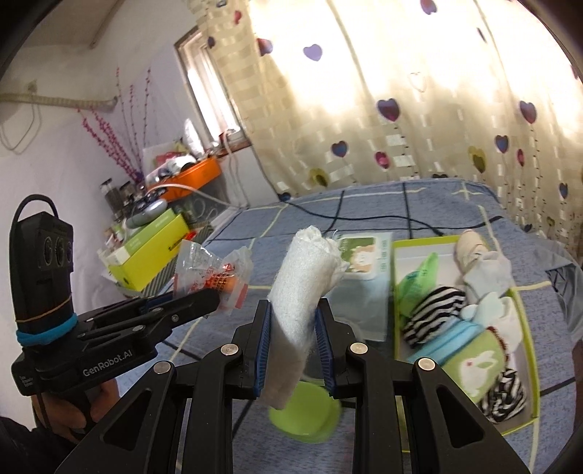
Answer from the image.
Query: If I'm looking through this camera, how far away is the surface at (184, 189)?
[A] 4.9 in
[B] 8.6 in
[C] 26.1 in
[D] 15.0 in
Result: [C] 26.1 in
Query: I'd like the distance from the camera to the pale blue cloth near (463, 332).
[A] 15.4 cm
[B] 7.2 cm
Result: [A] 15.4 cm
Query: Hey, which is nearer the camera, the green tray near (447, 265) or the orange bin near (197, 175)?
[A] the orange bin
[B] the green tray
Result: [B] the green tray
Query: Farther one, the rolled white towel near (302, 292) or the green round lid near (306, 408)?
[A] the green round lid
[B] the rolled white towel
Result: [A] the green round lid
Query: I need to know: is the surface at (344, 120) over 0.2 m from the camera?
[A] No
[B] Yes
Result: [B] Yes
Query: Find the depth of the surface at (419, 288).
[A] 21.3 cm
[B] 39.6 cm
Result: [A] 21.3 cm
